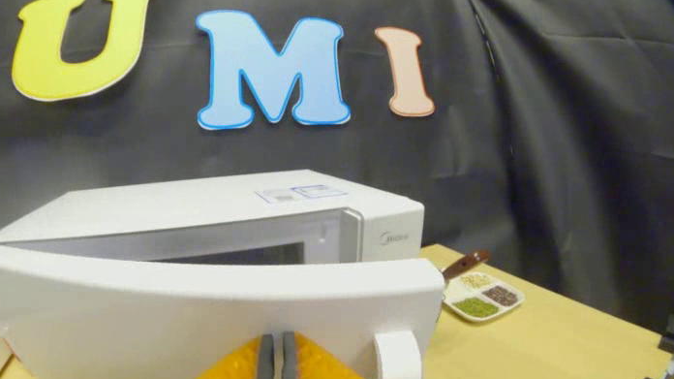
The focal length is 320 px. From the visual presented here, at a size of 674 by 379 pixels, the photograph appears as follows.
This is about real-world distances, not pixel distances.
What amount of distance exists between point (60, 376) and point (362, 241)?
0.897 feet

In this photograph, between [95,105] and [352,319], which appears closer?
[352,319]

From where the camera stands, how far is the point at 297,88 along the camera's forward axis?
26.37 inches

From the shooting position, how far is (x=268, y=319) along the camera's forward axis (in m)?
0.13

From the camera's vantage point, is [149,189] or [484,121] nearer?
[149,189]

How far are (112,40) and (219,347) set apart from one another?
670 millimetres

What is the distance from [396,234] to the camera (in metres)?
0.30

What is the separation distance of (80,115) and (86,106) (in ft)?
0.08

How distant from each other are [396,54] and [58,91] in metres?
0.86

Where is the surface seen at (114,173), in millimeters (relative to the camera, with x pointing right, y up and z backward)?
(-420, 39, -480)

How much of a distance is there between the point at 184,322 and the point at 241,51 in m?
0.64

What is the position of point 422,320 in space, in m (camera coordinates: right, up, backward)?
(0.049, -0.078, -0.149)

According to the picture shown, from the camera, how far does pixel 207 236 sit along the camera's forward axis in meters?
0.23

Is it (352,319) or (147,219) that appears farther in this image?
(147,219)

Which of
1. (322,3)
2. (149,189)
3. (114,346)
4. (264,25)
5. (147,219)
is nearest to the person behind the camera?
(114,346)

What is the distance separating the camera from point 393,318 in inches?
5.74

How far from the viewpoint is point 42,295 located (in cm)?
9.7

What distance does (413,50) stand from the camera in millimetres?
852

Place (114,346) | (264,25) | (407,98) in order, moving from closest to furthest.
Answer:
(114,346), (264,25), (407,98)

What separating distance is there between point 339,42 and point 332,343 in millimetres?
775

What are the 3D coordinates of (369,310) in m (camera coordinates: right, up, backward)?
(0.018, -0.067, -0.142)

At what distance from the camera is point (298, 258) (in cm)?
28.7

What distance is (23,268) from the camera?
94 mm
